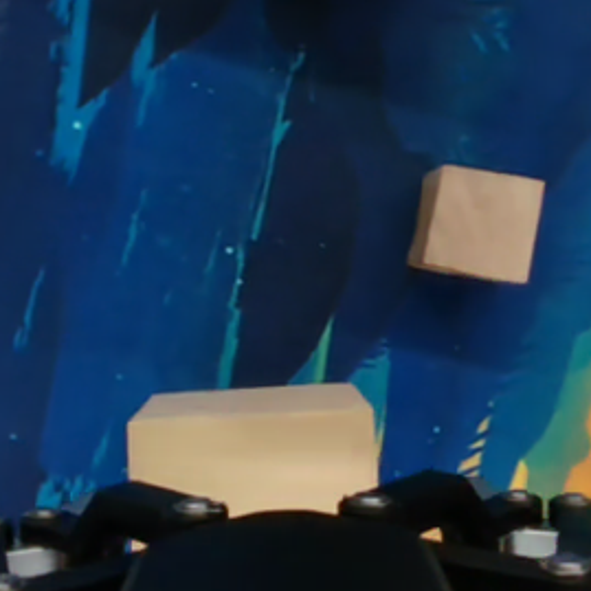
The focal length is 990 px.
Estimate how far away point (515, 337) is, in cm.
30.4
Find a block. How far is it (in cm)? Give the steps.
Location: (269, 449)
Edge pixels: (128, 456), (376, 445)
Apparent span = √((376 − 128)² + (456 − 445)²) = 248 px
True span ≈ 6.0 cm
Depth = focal length × true span / apparent span = 990 × 6.0 / 248 = 24.0 cm
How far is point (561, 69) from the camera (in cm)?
30.7
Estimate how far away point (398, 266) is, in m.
0.304
